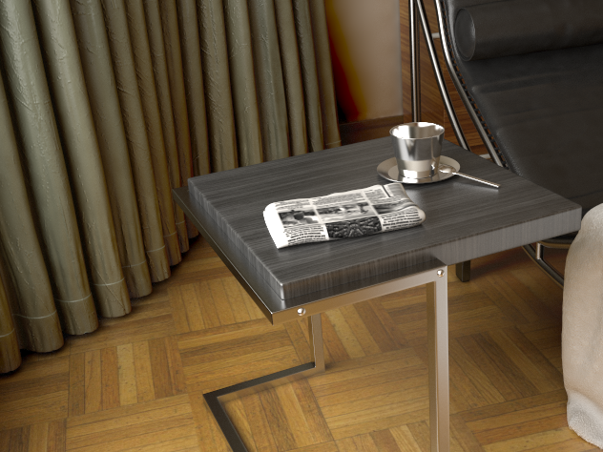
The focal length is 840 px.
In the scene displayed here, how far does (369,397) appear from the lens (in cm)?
179

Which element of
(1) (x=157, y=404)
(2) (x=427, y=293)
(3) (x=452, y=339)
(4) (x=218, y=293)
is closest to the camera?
(2) (x=427, y=293)

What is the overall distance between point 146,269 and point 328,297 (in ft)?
3.74

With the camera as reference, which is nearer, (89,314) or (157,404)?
(157,404)

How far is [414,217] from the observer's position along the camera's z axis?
4.26ft

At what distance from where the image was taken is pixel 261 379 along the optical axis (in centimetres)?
185

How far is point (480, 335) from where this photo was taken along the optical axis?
198cm

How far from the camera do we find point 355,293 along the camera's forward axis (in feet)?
3.92

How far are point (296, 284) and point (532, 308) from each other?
1063 mm

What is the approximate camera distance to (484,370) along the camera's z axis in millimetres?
1846

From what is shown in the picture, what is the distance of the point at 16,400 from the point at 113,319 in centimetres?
36

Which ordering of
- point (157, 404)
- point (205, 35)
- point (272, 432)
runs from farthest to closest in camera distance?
1. point (205, 35)
2. point (157, 404)
3. point (272, 432)

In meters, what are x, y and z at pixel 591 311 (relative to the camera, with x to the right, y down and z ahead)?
(0.54, 0.16, 1.57)

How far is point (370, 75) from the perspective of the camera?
3.22 m

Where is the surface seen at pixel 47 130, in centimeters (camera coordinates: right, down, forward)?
(-57, -22, 189)

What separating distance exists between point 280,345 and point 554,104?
34.3 inches

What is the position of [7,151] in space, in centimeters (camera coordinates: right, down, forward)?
(-65, -16, 185)

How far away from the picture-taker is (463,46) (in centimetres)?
202

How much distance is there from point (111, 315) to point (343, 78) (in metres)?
1.46

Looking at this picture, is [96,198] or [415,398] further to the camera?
[96,198]

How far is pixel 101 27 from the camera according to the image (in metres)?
1.98

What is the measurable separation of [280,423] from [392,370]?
0.29m

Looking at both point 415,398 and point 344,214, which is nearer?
point 344,214
